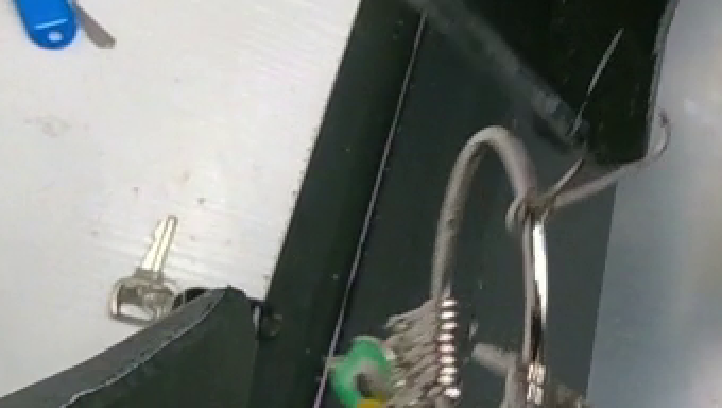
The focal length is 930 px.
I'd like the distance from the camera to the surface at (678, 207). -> 51.5 cm
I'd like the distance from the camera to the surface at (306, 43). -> 49.2 cm
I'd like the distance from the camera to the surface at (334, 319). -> 44.3 cm
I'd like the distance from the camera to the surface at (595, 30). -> 16.1 cm
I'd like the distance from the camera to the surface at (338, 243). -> 45.7 cm
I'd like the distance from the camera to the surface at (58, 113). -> 44.5 cm
